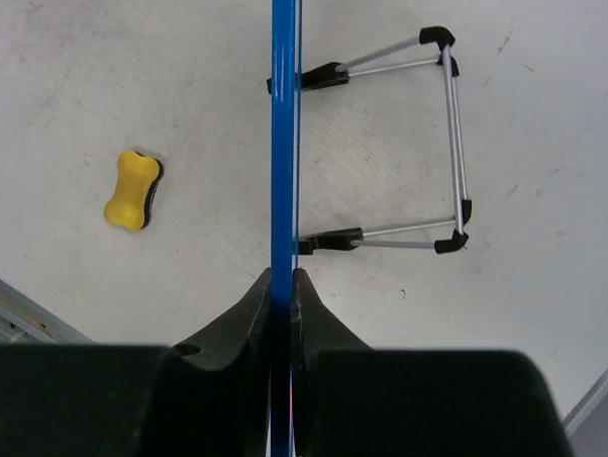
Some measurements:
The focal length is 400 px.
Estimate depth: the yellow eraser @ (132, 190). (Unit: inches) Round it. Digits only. 15
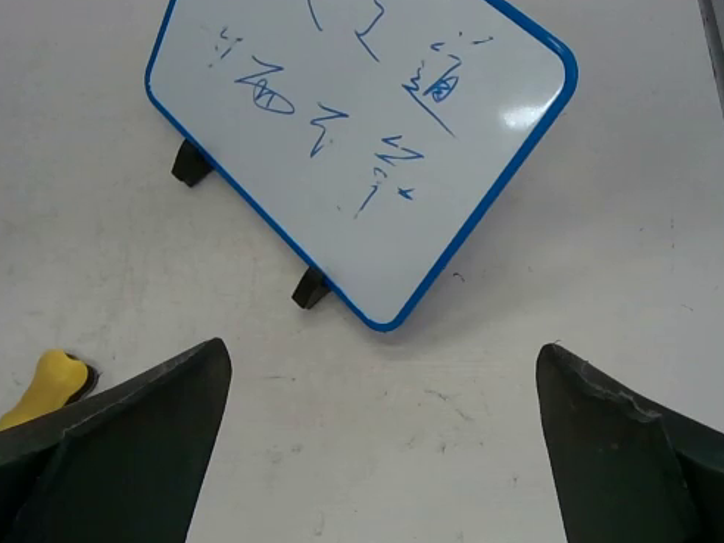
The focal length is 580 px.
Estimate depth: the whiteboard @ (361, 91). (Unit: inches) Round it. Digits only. 15
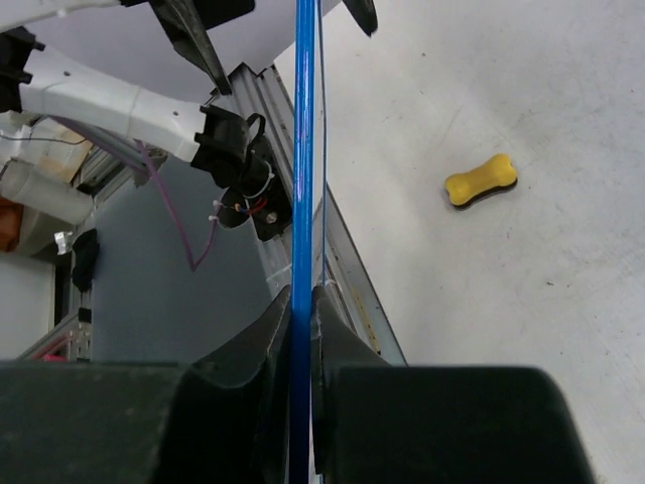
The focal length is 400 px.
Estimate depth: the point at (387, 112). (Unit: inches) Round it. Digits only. 22
